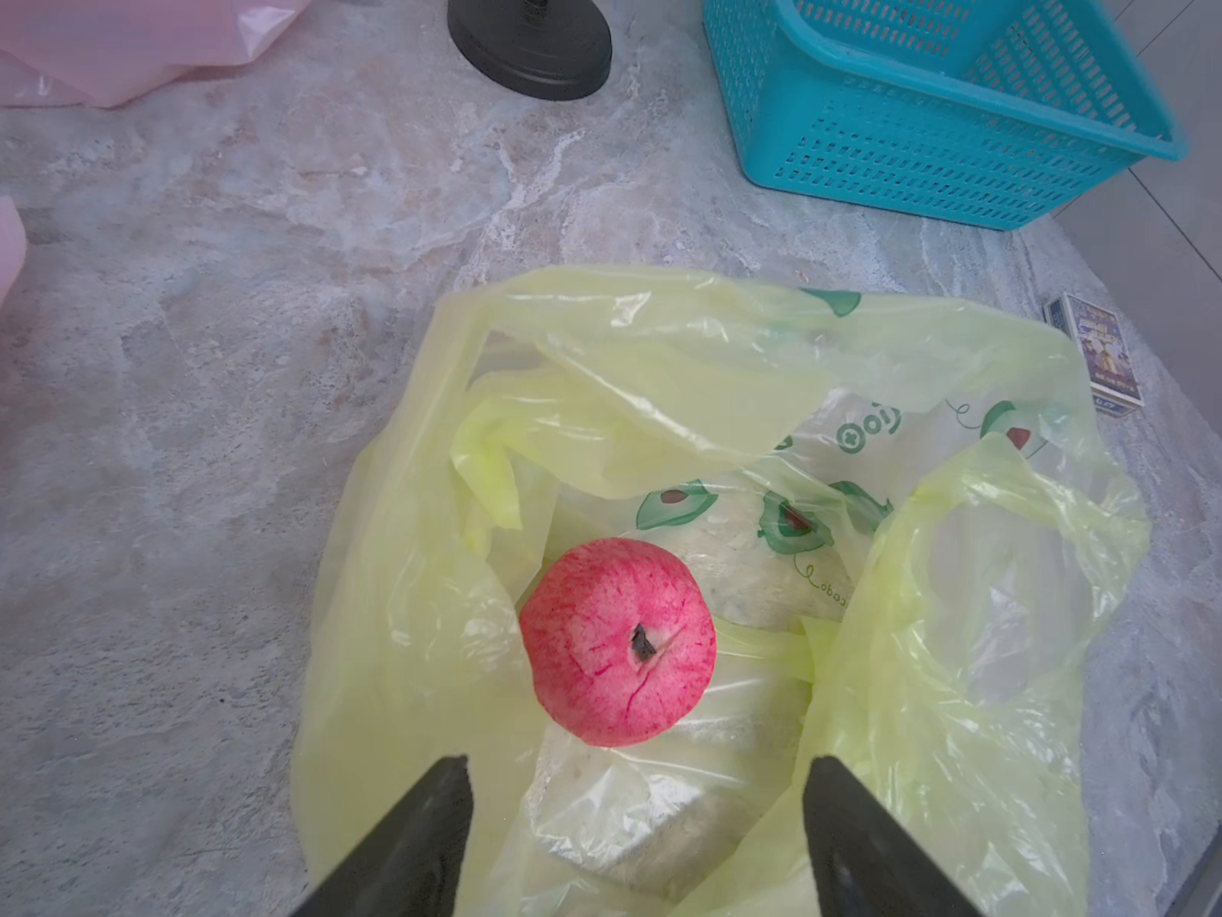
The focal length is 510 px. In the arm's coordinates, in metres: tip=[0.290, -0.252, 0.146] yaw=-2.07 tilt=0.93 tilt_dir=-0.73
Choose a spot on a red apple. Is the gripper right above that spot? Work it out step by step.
Red apple: at (612, 620)
Going straight down, the gripper lands at: (550, 749)
Error right in the picture: about 0.009 m
Error up in the picture: about 0.037 m
Picture right, in the arm's axes = (cos(yaw), sin(yaw)) = (cos(-2.07), sin(-2.07)) = (-0.479, -0.878)
Picture up, in the arm's axes = (-sin(yaw), cos(yaw)) = (0.878, -0.479)
Move = error right * picture right + error up * picture up = 0.009 * (-0.479, -0.878) + 0.037 * (0.878, -0.479) = (0.028, -0.026) m
New position = tip + move = (0.290, -0.252) + (0.028, -0.026) = (0.318, -0.278) m
Distance to move = sqrt(0.028^2 + (-0.026)^2) = 0.038 m
Lined up (within 0.02 m)? 0.038 >= 0.02, so no
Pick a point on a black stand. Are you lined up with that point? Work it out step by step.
Black stand: at (536, 46)
Going straight down, the gripper lands at: (550, 749)
Error right in the picture: about -0.039 m
Error up in the picture: about 0.390 m
Picture right, in the arm's axes = (cos(yaw), sin(yaw)) = (cos(-2.07), sin(-2.07)) = (-0.479, -0.878)
Picture up, in the arm's axes = (-sin(yaw), cos(yaw)) = (0.878, -0.479)
Move = error right * picture right + error up * picture up = -0.039 * (-0.479, -0.878) + 0.390 * (0.878, -0.479) = (0.361, -0.153) m
New position = tip + move = (0.290, -0.252) + (0.361, -0.153) = (0.651, -0.405) m
Distance to move = sqrt(0.361^2 + (-0.153)^2) = 0.392 m
Lined up (within 0.02 m)? 0.392 >= 0.02, so no
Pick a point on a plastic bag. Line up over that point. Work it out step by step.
Plastic bag: at (857, 451)
Going straight down, the gripper lands at: (550, 749)
Error right in the picture: about 0.137 m
Error up in the picture: about 0.123 m
Picture right, in the arm's axes = (cos(yaw), sin(yaw)) = (cos(-2.07), sin(-2.07)) = (-0.479, -0.878)
Picture up, in the arm's axes = (-sin(yaw), cos(yaw)) = (0.878, -0.479)
Move = error right * picture right + error up * picture up = 0.137 * (-0.479, -0.878) + 0.123 * (0.878, -0.479) = (0.042, -0.179) m
New position = tip + move = (0.290, -0.252) + (0.042, -0.179) = (0.332, -0.431) m
Distance to move = sqrt(0.042^2 + (-0.179)^2) = 0.184 m
Lined up to begin with (within 0.02 m)? 0.184 >= 0.02, so no
